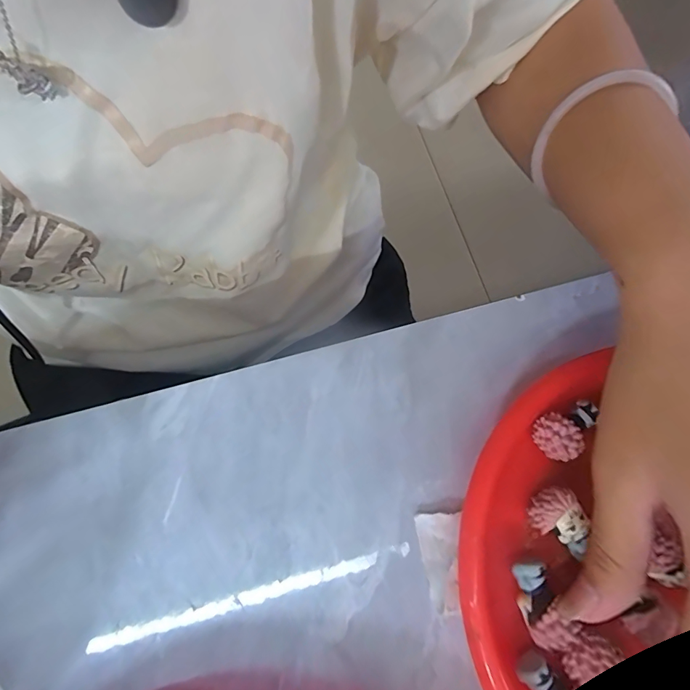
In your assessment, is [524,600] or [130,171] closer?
[524,600]

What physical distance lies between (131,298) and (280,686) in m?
0.239

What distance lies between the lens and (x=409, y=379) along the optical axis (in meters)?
0.203

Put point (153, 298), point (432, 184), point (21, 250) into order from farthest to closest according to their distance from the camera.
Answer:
1. point (432, 184)
2. point (153, 298)
3. point (21, 250)

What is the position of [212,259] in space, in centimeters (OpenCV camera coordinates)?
(-7.9, -5.1, 25.7)

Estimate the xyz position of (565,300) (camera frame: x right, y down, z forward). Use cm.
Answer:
(11.0, -2.2, 21.6)

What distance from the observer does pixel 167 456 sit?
0.628 ft

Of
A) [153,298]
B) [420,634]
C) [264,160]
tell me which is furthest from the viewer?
[153,298]

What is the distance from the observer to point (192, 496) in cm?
18.6

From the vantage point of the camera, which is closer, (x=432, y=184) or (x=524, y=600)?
(x=524, y=600)

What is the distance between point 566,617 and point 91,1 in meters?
0.261

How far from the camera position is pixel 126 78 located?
156mm

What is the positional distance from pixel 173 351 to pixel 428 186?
1.059m

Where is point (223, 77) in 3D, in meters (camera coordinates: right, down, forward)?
(-0.045, -0.100, 0.161)

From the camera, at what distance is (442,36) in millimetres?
194

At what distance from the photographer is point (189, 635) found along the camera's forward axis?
0.562 feet

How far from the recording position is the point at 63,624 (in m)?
0.171

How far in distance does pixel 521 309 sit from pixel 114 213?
0.670 feet

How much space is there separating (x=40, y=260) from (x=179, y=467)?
141 millimetres

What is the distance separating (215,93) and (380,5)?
89mm

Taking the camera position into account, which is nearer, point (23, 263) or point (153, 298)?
point (23, 263)

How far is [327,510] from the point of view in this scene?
18.5cm

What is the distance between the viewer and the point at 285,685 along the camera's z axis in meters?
0.166
